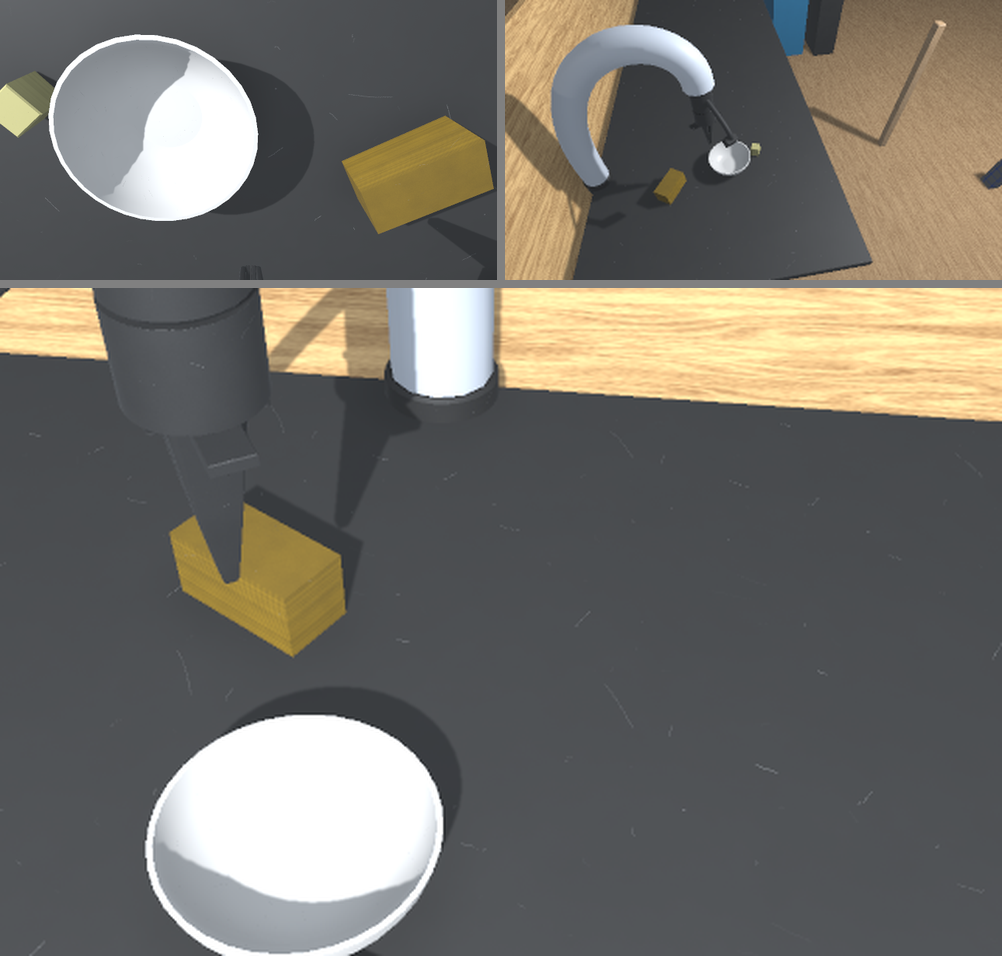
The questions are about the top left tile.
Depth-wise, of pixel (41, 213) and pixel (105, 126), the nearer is pixel (105, 126).
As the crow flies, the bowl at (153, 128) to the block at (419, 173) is 216 millimeters.
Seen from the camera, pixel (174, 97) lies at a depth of 260 millimeters.
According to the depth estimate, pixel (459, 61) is 262 millimeters from the camera.
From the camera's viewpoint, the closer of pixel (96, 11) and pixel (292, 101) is pixel (96, 11).
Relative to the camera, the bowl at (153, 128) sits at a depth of 271 millimeters.
